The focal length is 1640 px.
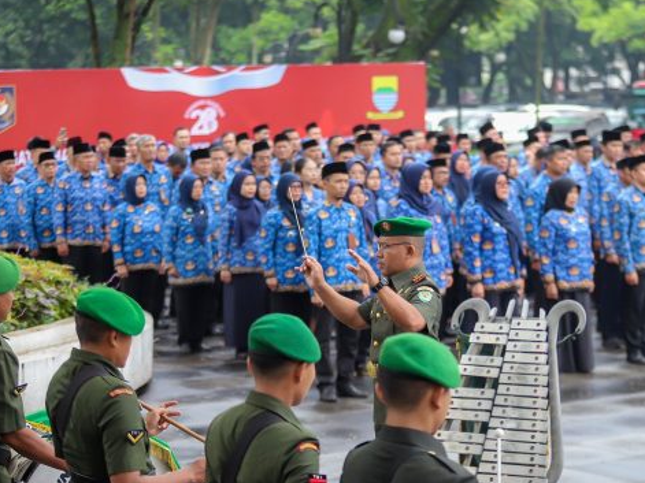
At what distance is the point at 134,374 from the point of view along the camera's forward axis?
14.1 metres

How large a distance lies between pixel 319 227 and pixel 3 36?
33736 millimetres

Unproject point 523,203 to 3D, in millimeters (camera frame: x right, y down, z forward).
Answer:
(2115, -404, 17192)

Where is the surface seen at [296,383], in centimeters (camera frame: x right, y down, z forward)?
(-9, 47, 542)

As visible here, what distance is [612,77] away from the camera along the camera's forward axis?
2771 inches

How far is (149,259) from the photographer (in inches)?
675

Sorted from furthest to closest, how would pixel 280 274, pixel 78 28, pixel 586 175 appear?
pixel 78 28, pixel 586 175, pixel 280 274

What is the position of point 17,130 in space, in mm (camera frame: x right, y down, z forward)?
(-3987, -1448, 21751)

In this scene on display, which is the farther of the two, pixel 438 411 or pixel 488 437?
pixel 488 437

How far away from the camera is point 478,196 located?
50.2ft

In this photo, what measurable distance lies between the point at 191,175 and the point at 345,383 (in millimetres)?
3440

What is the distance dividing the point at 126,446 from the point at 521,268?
32.8 feet

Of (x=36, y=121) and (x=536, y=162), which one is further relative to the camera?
(x=36, y=121)

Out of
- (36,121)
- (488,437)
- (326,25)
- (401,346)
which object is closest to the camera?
(401,346)

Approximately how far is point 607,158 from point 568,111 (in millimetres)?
28362

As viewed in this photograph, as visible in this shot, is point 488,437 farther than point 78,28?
No

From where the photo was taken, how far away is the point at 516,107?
175 feet

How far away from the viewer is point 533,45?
2494 inches

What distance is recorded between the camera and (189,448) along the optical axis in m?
12.1

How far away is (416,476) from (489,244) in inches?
417

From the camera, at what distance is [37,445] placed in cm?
656

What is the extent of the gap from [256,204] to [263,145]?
100 cm

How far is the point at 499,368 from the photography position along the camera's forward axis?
8.19 meters
